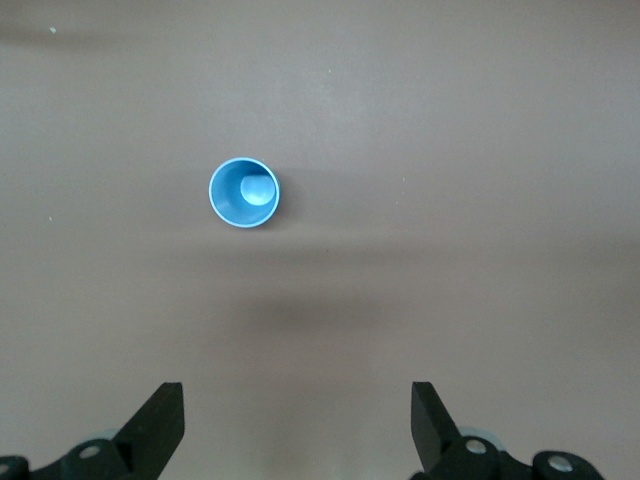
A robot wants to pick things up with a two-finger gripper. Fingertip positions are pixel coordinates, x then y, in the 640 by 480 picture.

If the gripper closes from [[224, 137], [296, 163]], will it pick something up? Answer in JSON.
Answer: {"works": false, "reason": "slips"}

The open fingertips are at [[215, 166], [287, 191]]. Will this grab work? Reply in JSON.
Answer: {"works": true}

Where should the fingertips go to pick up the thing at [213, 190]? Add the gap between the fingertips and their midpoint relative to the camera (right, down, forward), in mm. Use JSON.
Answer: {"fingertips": [[230, 156], [264, 224]], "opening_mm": 90, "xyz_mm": [-91, -64, 468]}

